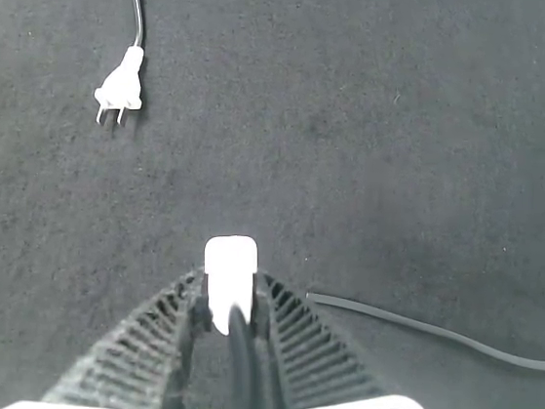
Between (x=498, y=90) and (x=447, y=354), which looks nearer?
(x=447, y=354)

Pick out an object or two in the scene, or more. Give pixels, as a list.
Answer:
- held plug (232,265)

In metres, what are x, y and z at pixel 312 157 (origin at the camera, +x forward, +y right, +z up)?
(0.238, 0.021, 0.025)

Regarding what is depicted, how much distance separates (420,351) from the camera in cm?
22.5

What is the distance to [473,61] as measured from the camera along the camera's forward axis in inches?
10.00

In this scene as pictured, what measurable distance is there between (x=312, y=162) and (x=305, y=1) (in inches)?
3.68

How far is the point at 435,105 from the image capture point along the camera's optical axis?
24.7 cm

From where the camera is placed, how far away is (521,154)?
245 mm

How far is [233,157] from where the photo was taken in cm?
23.6

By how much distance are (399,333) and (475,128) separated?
117 millimetres

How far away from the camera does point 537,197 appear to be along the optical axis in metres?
0.241

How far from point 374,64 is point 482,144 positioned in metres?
0.072

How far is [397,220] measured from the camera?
0.771 ft

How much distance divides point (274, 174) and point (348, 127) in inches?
1.89

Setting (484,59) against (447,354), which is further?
(484,59)

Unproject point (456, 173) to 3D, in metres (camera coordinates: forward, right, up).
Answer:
(0.241, 0.098, 0.017)

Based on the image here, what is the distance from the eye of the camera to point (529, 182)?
0.795 ft
